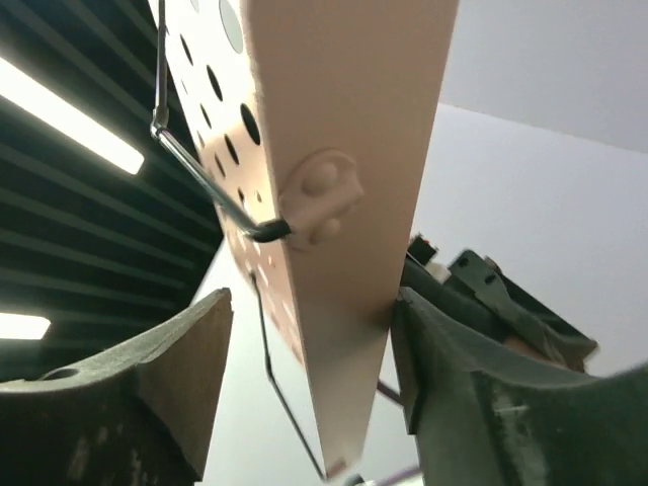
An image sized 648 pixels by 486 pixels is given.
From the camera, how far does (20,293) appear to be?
1599mm

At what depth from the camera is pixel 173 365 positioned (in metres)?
0.093

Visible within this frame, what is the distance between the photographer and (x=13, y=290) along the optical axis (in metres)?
1.569

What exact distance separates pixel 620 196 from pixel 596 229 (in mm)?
71

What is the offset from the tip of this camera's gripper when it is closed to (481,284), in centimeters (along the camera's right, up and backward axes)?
(10.0, -0.4, -9.4)

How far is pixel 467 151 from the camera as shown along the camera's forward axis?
0.789 meters

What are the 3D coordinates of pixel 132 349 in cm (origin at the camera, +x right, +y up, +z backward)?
(-4.4, -2.3, -8.8)

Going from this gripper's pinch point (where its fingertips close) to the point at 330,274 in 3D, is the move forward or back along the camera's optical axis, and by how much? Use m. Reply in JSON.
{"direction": "back", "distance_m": 0.035}

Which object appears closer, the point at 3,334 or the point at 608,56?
the point at 608,56

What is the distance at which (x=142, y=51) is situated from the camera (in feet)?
5.410

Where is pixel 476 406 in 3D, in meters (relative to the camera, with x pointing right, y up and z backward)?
(0.025, -0.027, -0.066)

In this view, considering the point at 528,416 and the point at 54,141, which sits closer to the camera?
the point at 528,416

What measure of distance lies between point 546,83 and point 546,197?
0.199 metres

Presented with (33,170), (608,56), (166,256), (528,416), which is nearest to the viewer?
(528,416)

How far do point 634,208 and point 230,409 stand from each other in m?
0.796

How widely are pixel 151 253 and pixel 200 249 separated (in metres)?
0.327

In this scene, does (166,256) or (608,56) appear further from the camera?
(166,256)

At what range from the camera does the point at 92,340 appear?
2.002 m

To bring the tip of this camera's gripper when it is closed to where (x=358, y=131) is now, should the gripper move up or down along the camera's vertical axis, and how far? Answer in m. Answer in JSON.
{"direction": "up", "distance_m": 0.045}

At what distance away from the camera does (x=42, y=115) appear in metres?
1.425

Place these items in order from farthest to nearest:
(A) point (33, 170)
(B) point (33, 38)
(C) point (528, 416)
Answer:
(A) point (33, 170), (B) point (33, 38), (C) point (528, 416)

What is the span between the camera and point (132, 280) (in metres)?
2.087

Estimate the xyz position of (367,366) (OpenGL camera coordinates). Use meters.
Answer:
(0.017, -0.051, -0.168)

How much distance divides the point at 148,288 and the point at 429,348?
7.719 ft

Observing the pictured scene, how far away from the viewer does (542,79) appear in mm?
653

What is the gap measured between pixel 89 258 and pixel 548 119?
73.77 inches

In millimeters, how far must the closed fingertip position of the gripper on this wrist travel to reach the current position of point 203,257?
2391
